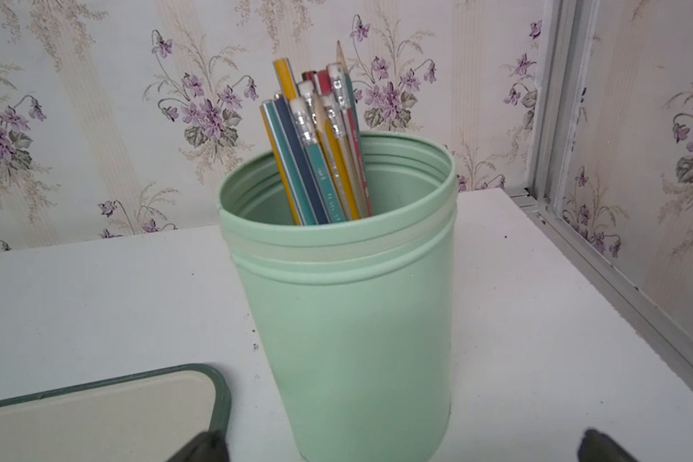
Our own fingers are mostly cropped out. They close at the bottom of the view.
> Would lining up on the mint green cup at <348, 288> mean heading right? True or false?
False.
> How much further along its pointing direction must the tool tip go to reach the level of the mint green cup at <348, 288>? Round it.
Approx. 5 centimetres.
